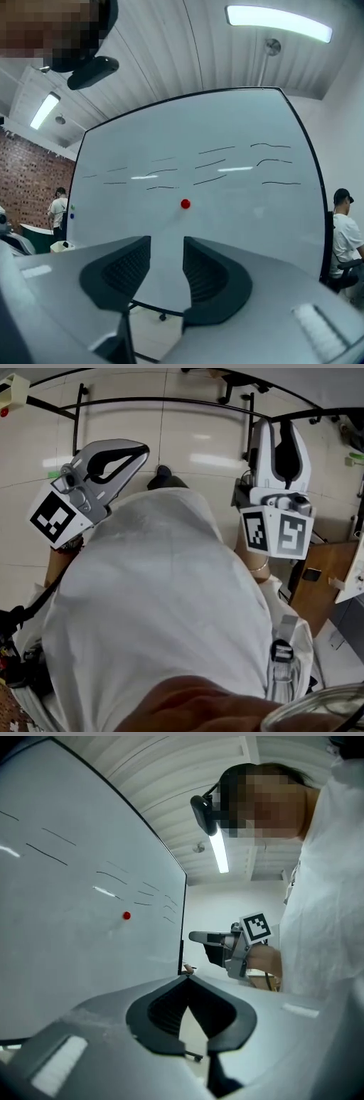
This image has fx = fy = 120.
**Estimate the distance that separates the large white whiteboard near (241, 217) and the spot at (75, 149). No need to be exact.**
Somewhere around 401 cm.

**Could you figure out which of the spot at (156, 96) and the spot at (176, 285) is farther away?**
The spot at (156, 96) is the farther one.

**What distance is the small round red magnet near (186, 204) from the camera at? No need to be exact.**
Approximately 36 cm.

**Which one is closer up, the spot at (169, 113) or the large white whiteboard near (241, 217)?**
The large white whiteboard near (241, 217), it seems.

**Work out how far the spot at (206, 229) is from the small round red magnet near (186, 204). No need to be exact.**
9 cm

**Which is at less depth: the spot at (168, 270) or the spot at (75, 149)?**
The spot at (168, 270), I think.

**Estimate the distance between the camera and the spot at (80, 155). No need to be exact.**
Close to 56 cm.

